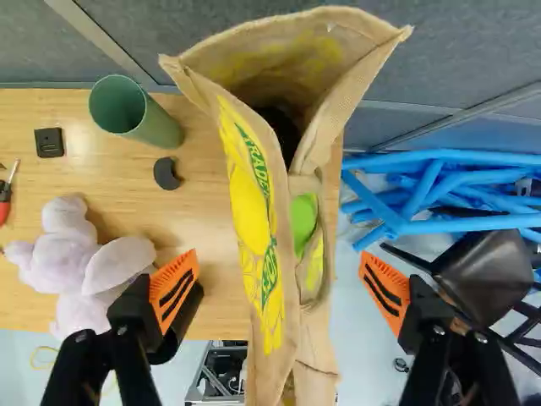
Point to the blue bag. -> No blue bag in view
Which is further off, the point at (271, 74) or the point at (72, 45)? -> point at (72, 45)
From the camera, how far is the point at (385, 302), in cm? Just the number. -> 10.7
